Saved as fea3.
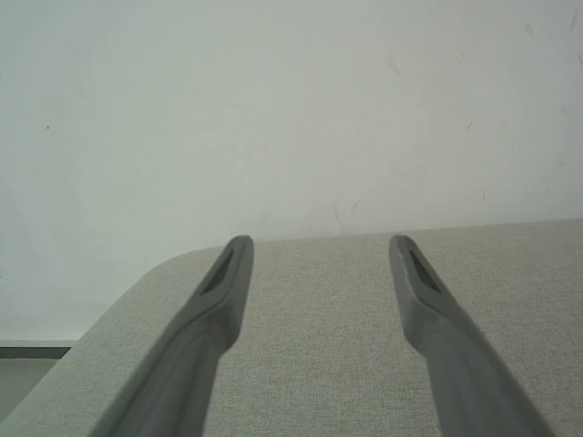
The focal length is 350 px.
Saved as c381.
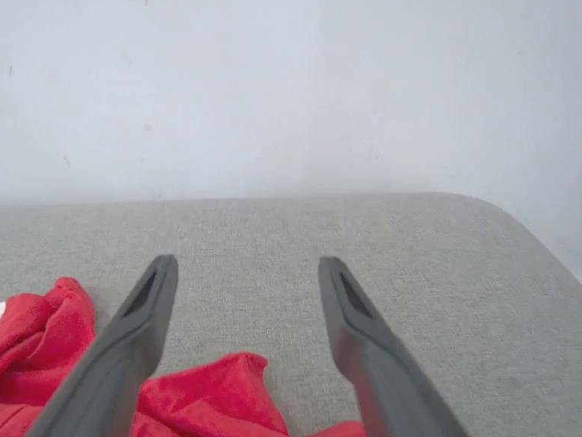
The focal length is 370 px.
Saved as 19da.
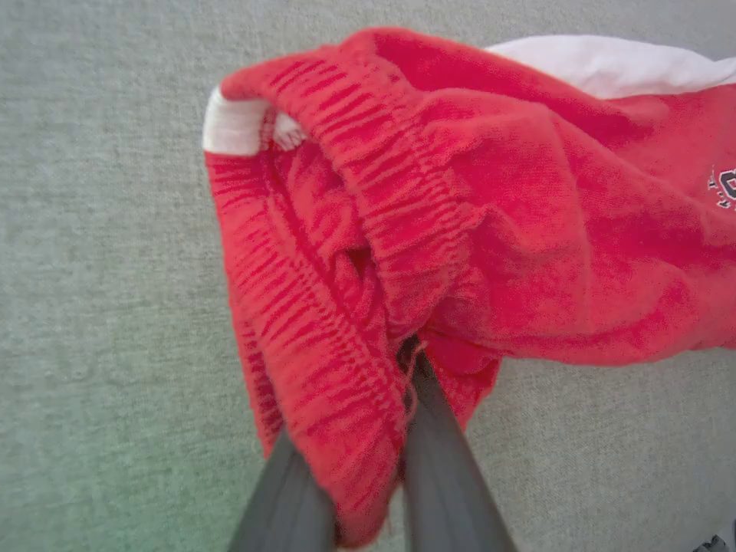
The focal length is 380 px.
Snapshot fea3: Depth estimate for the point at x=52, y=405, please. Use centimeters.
34.0 centimeters
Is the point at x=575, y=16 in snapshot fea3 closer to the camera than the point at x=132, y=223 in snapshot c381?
No
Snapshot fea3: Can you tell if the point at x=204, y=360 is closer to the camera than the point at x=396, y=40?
Yes
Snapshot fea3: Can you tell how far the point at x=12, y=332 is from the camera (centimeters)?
98.6 centimeters
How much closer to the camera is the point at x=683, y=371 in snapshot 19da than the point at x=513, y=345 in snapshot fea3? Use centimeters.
9.8 centimeters
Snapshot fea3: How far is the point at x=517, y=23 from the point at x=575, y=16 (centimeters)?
8.3 centimeters
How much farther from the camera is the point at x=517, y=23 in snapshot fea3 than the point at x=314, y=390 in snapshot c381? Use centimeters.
21.8 centimeters
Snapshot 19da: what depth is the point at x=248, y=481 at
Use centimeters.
9.6 centimeters
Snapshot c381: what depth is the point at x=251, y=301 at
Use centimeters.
29.6 centimeters
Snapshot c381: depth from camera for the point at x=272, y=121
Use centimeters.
49.5 centimeters
